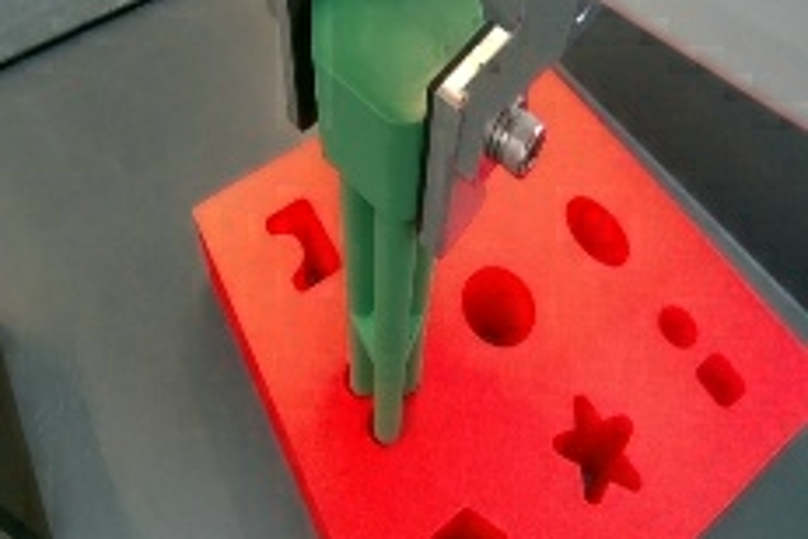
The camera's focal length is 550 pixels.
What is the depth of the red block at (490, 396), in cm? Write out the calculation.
True size ≈ 23.2 cm
Opposite edges: (299, 478), (747, 288)
Size in pixels = √((747 - 299)² + (478 - 288)²) = 487 px
Distance = focal length × true size / size in pixels = 550 × 23.2 / 487 = 26.2 cm
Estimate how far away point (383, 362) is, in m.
0.184
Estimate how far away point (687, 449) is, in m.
0.235
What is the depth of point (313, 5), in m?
0.132
